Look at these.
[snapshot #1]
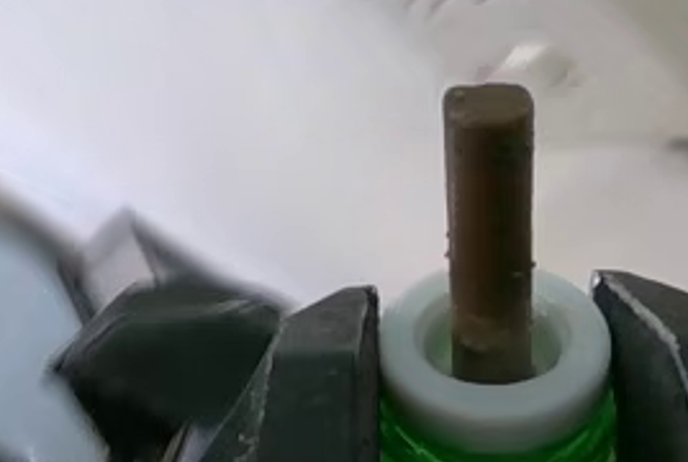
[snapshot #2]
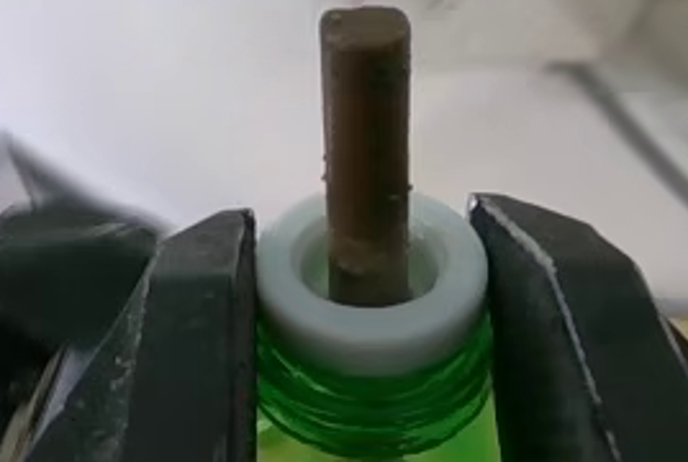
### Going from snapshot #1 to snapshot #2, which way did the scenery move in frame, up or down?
up

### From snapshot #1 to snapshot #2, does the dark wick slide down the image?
no

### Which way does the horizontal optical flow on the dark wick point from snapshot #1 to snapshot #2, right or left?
left

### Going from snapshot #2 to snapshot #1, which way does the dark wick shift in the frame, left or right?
right

